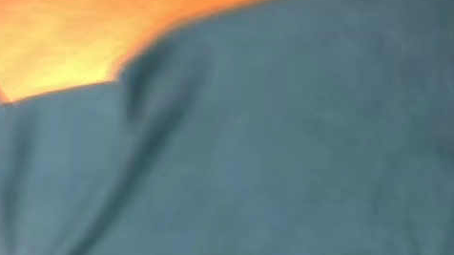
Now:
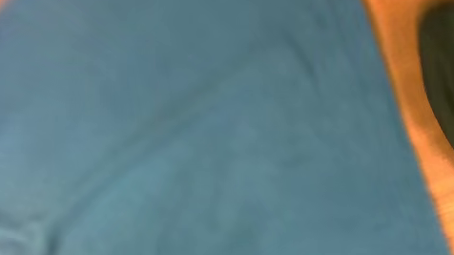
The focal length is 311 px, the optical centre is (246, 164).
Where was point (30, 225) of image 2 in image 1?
[20, 250]
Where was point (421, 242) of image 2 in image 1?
out of view
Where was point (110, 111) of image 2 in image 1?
[149, 153]
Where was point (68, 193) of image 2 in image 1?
[75, 229]
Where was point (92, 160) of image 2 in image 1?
[115, 202]
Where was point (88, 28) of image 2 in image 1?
[144, 53]
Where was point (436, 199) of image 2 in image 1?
out of view
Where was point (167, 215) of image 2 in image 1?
out of view
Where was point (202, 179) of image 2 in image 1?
out of view
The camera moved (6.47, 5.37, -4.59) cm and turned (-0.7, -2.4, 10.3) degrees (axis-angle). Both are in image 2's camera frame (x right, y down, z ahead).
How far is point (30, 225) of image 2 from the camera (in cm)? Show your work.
Same point in image 1: (20, 250)
Lens distortion: small
With the camera's turn undone = (20, 250) rotated by (0.7, 2.4, -10.3) degrees = (58, 280)
Parallax in y = 280 - 225 = 55 px
Pixels from centre = 280 - 164 = 116 px
Depth = (focal length * move down - pixels from centre * move ahead) / parallax = (311 * 5.37 - 116 * (-4.59)) / 55 = (1670.07 - (-532.44)) / 55 = 2202.51 / 55 = 40.0 cm
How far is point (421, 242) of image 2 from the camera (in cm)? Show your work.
Same point in image 1: out of view, so can't triangulate
Estimated depth ~ 22.9 cm
